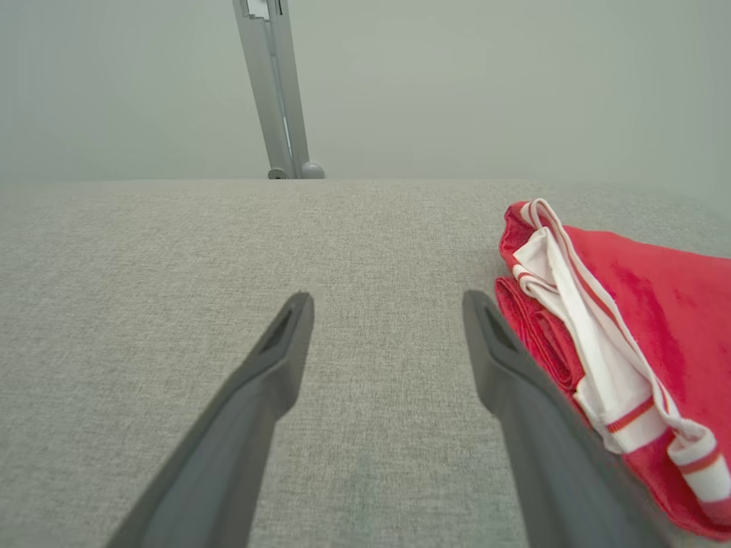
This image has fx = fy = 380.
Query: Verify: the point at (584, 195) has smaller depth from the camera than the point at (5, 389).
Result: nope
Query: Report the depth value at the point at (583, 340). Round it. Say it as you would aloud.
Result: seventeen centimetres
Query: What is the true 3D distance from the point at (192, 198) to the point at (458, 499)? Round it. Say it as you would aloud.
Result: twenty-nine centimetres
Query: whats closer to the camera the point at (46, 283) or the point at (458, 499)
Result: the point at (458, 499)
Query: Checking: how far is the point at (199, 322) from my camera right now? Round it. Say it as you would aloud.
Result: twenty-one centimetres
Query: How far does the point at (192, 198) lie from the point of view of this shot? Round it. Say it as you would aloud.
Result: thirty-two centimetres
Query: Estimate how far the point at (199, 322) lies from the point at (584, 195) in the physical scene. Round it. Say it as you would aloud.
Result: thirty-three centimetres
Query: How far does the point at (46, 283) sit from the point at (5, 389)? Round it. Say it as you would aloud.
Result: eight centimetres
